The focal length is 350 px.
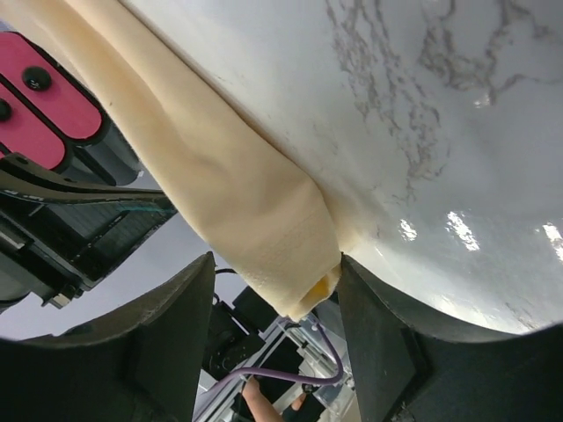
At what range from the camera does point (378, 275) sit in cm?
18.3

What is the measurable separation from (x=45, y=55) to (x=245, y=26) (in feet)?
1.53

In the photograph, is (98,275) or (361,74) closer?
(361,74)

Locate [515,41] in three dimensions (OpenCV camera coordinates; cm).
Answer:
(3.7, -2.7, 5.4)

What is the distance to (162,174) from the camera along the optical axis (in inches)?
5.89

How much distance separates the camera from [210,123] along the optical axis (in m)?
0.15

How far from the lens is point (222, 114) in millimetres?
148

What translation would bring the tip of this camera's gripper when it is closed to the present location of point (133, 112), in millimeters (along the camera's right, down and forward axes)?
(-64, -65, 4)

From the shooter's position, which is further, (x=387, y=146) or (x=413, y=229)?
(x=413, y=229)

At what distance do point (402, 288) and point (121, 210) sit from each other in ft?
0.60

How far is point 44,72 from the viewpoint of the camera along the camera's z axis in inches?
16.57

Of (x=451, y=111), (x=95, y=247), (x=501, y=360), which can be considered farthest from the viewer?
(x=95, y=247)

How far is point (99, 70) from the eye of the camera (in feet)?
0.51

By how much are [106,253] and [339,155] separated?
189 millimetres

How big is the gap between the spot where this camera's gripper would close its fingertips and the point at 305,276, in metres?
0.01

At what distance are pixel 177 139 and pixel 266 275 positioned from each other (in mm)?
71

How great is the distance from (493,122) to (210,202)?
0.11m

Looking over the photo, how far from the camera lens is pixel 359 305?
4.19 inches

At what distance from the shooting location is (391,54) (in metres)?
0.07

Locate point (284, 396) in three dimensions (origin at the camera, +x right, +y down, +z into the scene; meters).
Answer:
(0.018, 0.701, 1.295)

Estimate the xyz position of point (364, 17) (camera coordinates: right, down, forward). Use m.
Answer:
(0.017, -0.040, 0.070)

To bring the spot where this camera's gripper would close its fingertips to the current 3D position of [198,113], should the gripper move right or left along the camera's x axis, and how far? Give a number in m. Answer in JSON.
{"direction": "left", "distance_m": 0.033}

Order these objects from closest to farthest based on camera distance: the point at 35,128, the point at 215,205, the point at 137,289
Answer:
the point at 215,205
the point at 35,128
the point at 137,289

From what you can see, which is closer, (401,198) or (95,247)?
(401,198)

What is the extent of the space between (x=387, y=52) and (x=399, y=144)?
1.05 inches

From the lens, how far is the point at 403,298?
9.3cm

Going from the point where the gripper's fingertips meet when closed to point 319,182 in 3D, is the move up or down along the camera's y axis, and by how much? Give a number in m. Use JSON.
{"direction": "up", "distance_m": 0.033}
